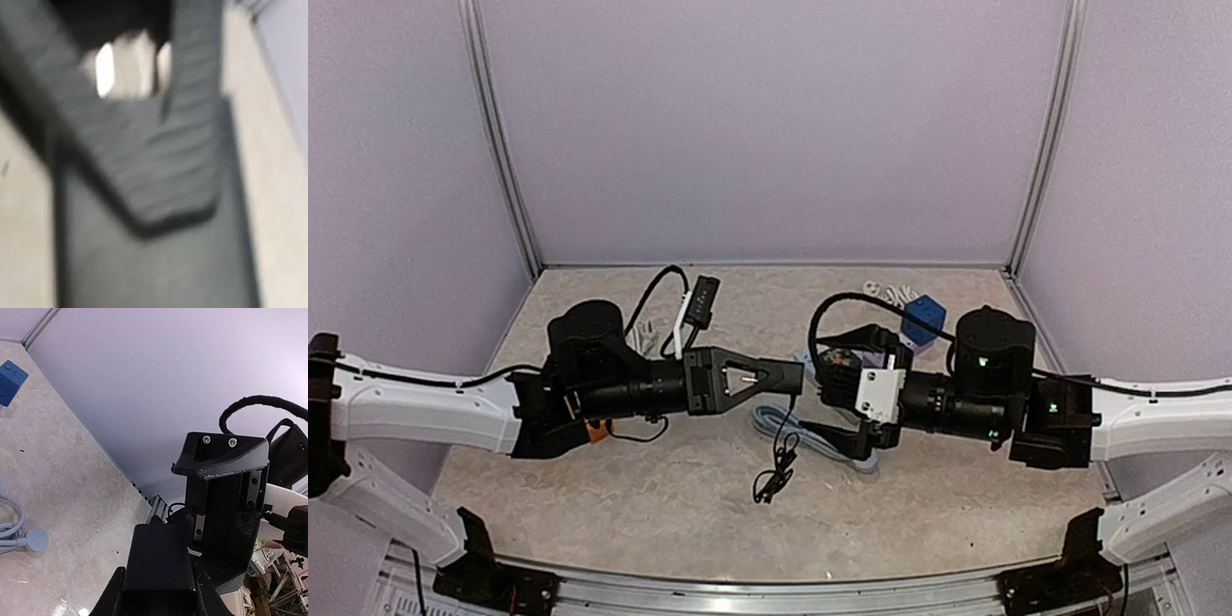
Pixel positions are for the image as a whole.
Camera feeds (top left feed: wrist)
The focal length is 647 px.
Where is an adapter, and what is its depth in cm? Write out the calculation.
Pixel: (156, 286)
Edges: (56, 257), (250, 232)
Apparent span = sqrt((250 - 56)^2 + (257 - 232)^2) = 196 px
True span: about 3.2 cm
Distance from the camera = focal length * true span / apparent span = 647 * 3.2 / 196 = 10.6 cm
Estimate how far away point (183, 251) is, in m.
0.099
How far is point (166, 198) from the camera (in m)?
0.099
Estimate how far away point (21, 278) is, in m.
0.402
